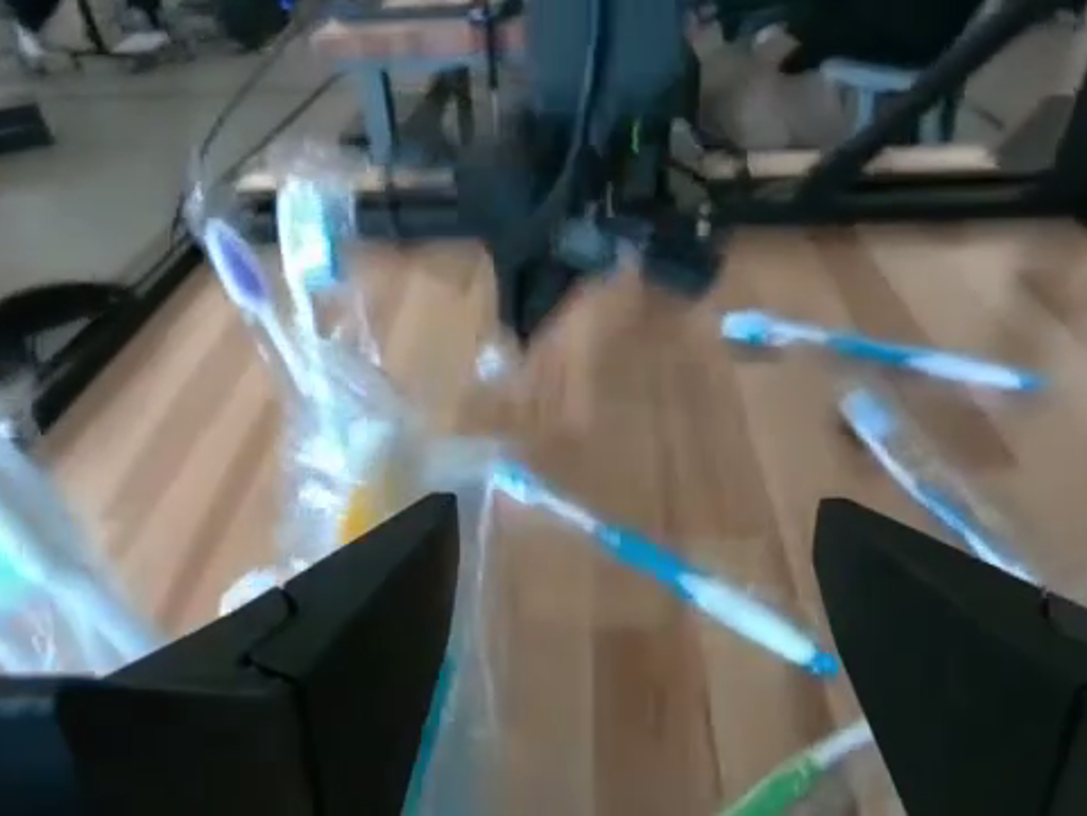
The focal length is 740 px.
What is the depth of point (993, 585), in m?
0.075
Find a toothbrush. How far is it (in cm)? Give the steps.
Pixel: (759, 329)
Edge pixels: (722, 323), (1041, 379)
Apparent span = √((1041 - 722)² + (379 - 323)²) = 324 px
Physical span ≈ 19.0 cm
Depth = focal length × physical span / apparent span = 740 × 19.0 / 324 = 43.4 cm
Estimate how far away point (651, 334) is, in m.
0.491
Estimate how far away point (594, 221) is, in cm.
35.8
